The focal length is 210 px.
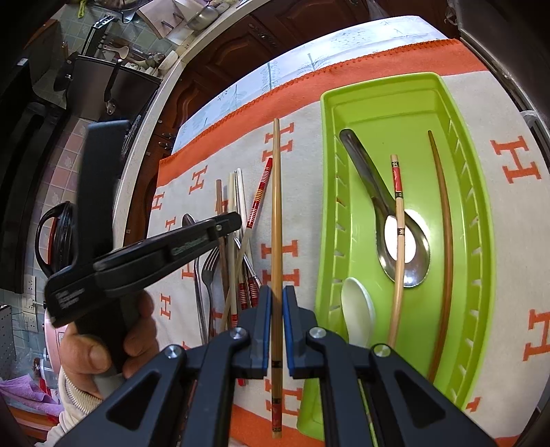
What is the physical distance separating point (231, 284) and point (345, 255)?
0.132 meters

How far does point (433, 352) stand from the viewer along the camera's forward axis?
0.105 m

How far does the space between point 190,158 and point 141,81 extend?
603 mm

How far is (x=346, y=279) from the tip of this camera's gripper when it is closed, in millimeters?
52

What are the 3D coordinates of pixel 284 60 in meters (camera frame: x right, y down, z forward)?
(0.015, -0.329, 0.290)

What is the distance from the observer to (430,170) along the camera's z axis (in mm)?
132

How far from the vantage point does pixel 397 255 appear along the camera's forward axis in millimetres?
125

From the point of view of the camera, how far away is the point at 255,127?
27.1cm

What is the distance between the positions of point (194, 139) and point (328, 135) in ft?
1.123

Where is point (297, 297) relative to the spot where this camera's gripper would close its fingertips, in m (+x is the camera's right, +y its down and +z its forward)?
(0.019, 0.019, 0.056)

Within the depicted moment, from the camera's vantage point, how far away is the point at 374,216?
15.6 centimetres

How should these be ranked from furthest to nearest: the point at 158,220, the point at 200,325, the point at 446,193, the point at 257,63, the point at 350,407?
the point at 257,63 > the point at 158,220 > the point at 200,325 > the point at 446,193 > the point at 350,407

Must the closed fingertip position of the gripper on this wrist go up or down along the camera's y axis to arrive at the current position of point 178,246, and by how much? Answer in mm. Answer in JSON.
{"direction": "up", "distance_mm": 31}

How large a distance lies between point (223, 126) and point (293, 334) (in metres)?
0.359

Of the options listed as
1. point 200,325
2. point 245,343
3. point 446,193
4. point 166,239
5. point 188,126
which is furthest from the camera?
point 188,126

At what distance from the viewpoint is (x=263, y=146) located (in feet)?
0.831

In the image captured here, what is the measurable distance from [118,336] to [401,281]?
0.184 metres

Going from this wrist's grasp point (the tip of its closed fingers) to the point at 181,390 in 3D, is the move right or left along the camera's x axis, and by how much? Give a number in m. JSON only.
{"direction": "left", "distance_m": 0.034}

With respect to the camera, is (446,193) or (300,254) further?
(300,254)

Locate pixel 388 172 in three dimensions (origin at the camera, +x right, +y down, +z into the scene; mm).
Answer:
(96, -55, 154)

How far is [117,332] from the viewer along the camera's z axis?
0.091 meters

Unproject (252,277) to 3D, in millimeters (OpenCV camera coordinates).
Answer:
(-24, 43, 217)

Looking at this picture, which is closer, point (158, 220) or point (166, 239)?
point (166, 239)

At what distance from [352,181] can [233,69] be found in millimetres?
823

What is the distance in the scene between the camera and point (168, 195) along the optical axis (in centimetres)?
40.4

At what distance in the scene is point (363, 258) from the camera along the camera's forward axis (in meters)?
0.156
